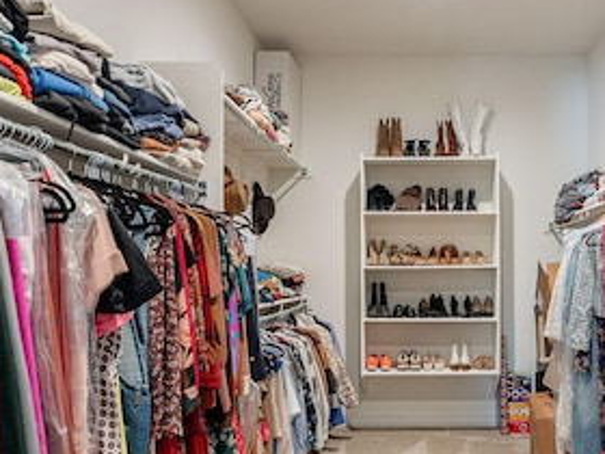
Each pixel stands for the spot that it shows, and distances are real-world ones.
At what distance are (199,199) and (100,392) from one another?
1381 mm

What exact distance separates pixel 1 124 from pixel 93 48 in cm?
66

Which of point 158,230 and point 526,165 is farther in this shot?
point 526,165

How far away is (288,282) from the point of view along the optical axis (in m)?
4.25

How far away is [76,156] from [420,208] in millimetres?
3018

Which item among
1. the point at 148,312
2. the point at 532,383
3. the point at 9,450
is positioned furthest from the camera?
the point at 532,383

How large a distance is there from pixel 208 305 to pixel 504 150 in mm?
3457

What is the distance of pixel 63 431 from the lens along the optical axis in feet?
3.95

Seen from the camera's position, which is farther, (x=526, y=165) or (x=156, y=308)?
(x=526, y=165)

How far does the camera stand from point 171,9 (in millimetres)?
3308

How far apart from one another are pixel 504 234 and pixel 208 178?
286cm

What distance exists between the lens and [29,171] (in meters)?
1.47

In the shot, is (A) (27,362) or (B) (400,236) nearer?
(A) (27,362)

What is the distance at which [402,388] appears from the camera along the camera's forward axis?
4897 millimetres

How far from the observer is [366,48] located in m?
4.95

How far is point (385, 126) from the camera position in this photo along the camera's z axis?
493 cm

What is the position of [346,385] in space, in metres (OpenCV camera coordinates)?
(0.29, 1.00, 4.14)

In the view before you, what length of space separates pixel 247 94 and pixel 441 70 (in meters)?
2.08

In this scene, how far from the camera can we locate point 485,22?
4294mm

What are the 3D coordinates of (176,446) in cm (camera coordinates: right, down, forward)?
(-33, 61, 189)

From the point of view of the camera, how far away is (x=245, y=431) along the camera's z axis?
2509 millimetres

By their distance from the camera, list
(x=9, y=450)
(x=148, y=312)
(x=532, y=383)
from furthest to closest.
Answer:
(x=532, y=383) → (x=148, y=312) → (x=9, y=450)

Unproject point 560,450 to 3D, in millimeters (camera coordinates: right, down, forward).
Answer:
(1300, 1132, 3103)
